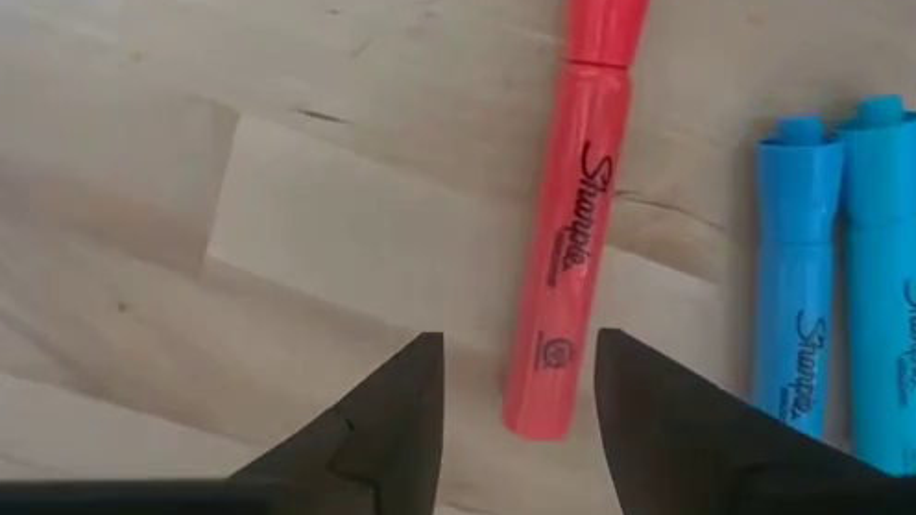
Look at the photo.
| Aim at the blue marker at (798,159) image vertical direction | Up. |
| forward end effector travel left to the blue marker at (798,159) | 0.038 m. |
| lateral correction for the blue marker at (798,159) | Right by 0.064 m. |
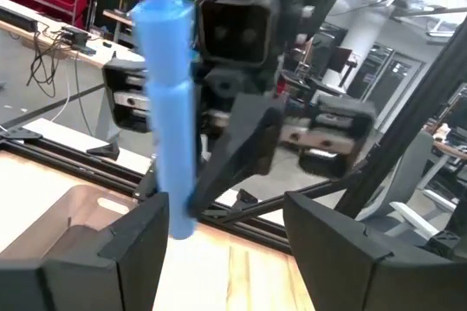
| Aim at the blue marker at (161,16) image vertical direction | Up. |
| lateral correction for the blue marker at (161,16) | Left by 0.023 m. |
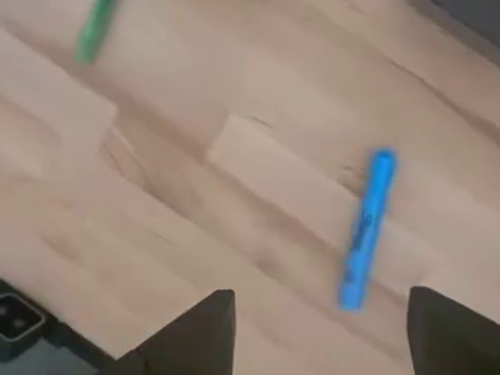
| lateral correction for the light blue marker at (374,208) | Right by 0.058 m. |
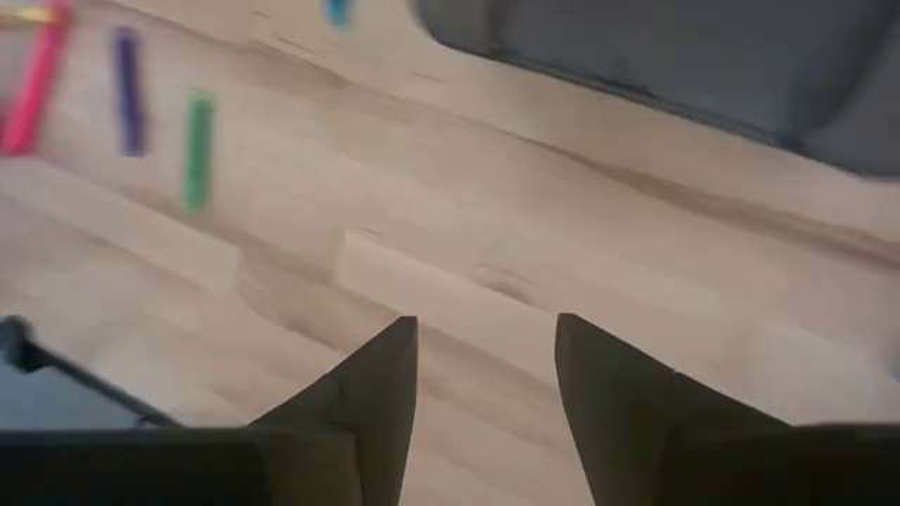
| lateral correction for the green marker at (194,189) | Left by 0.197 m. |
